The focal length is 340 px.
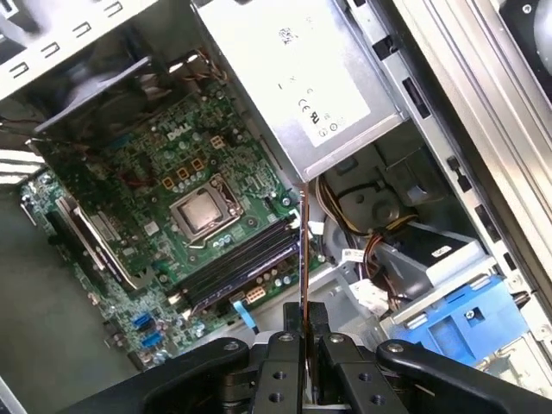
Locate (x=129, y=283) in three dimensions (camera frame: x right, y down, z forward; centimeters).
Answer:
(-13.0, 6.4, 30.0)

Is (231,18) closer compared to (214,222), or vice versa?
(231,18)

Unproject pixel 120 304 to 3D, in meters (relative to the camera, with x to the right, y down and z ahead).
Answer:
(-0.172, 0.103, 0.372)

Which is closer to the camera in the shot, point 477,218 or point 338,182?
point 477,218

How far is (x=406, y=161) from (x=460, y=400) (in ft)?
0.536

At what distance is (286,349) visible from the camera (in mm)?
110

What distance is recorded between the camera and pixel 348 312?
0.390 meters

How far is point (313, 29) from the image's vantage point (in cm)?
21.5

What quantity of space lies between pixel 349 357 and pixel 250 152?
282 millimetres

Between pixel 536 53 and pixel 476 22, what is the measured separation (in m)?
0.072

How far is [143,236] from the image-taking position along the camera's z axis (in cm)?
36.3

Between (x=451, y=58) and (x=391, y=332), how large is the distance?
0.311 metres

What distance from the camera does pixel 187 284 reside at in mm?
365

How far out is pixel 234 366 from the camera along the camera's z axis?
10.5cm

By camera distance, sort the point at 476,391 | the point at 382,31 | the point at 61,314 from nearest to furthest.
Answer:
the point at 476,391, the point at 382,31, the point at 61,314

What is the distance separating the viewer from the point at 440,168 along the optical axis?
217mm

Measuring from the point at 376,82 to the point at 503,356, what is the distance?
0.204 meters

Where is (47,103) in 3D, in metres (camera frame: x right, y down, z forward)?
(-0.151, -0.070, 0.221)

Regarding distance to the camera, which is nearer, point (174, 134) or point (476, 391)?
point (476, 391)

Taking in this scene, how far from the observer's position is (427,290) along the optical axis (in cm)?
24.3

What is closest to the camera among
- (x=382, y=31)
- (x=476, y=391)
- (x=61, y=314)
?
(x=476, y=391)

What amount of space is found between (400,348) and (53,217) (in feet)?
1.216

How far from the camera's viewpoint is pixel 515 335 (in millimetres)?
220
